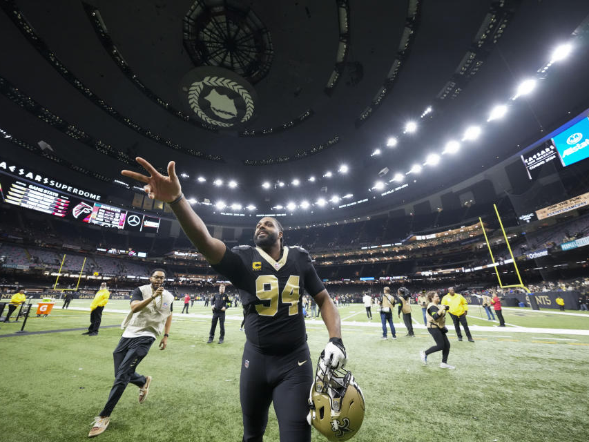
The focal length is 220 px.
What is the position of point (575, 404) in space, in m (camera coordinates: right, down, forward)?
(4.28, 2.80, 3.48)

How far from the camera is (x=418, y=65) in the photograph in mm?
16674

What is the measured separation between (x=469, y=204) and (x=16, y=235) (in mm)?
77350

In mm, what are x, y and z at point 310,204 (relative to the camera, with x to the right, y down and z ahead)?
(3363, -3601, 48429)

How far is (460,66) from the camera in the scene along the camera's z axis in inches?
687

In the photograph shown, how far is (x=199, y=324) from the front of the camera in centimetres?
1275

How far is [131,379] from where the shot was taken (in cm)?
323

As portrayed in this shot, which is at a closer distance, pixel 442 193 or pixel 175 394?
pixel 175 394

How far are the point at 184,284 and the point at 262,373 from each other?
57.6 m

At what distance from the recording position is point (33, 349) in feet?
18.8

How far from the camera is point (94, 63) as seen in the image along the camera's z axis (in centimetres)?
1525

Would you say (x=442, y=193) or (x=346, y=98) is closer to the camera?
(x=346, y=98)

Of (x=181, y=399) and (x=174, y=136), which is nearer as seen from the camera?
(x=181, y=399)

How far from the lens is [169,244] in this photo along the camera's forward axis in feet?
182

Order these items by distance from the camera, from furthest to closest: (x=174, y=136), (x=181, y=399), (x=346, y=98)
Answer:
(x=174, y=136)
(x=346, y=98)
(x=181, y=399)

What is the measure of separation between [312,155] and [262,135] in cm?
676

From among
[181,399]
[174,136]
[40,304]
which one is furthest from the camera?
[174,136]

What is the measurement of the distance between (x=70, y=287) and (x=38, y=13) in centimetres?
3976

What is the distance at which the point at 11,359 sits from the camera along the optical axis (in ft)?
15.9

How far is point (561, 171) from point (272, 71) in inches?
1528

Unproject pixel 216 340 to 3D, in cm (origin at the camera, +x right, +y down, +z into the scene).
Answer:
(-302, 461, 838)

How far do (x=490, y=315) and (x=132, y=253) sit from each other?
5811 cm

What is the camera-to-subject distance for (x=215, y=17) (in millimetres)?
13137
